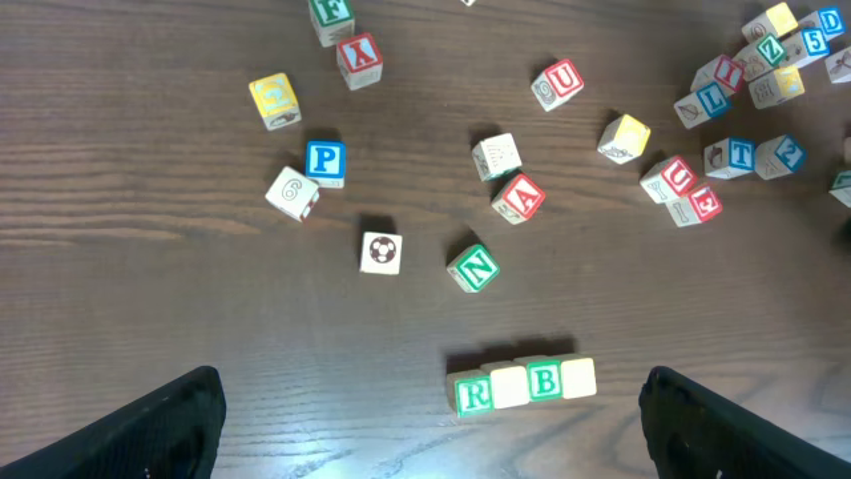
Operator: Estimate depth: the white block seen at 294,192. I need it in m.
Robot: 0.333 m
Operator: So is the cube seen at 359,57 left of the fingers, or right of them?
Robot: Left
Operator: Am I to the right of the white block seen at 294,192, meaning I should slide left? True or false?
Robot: True
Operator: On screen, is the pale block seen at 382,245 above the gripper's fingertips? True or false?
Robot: True
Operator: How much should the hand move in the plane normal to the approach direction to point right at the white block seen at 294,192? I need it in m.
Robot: 0.103 m to the left, 0.041 m down
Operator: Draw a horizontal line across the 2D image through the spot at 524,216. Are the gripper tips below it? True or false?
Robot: True
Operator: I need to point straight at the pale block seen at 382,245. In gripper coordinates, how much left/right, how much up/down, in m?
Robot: 0.036 m to the left, 0.081 m down
